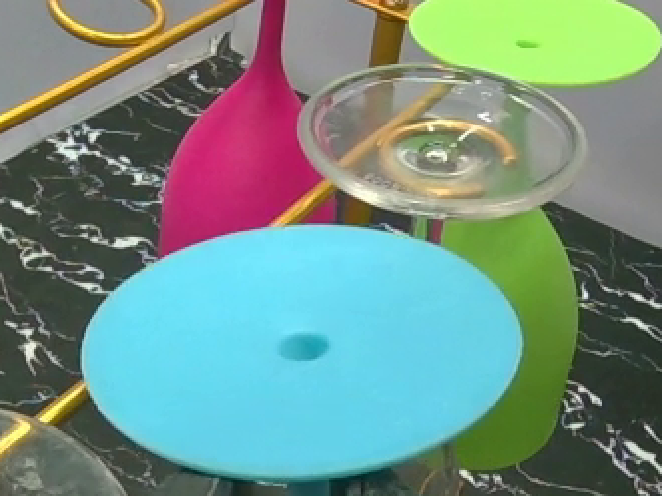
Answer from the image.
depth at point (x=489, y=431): 30.4 centimetres.
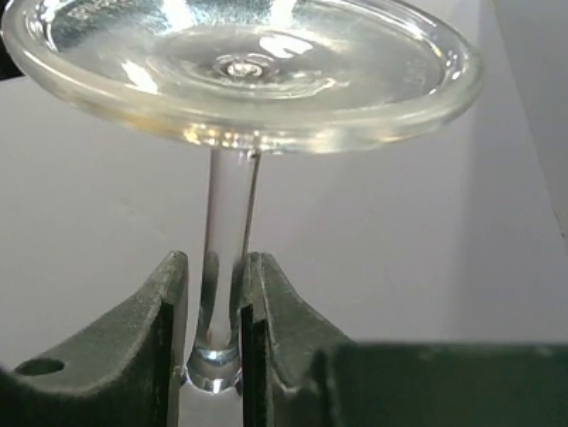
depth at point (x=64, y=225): 79.2 centimetres.
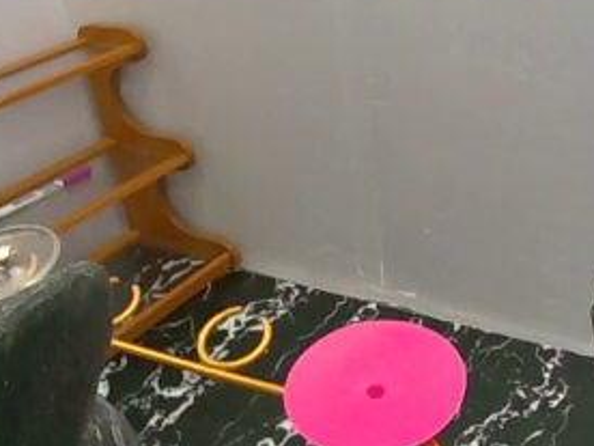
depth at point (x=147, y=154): 107.3 centimetres.
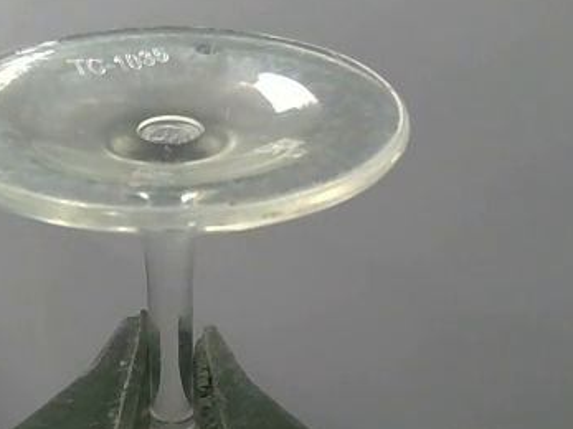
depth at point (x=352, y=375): 69.8 centimetres.
